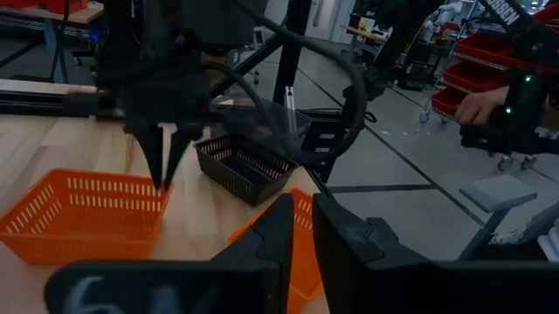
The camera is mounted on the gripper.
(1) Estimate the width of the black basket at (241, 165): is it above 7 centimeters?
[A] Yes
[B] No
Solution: [A]
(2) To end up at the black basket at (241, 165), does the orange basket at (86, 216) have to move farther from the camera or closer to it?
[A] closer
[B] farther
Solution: [B]
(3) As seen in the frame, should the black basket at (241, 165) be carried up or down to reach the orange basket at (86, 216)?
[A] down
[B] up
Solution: [A]
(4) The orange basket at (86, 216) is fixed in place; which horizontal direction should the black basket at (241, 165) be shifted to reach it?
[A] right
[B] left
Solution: [B]
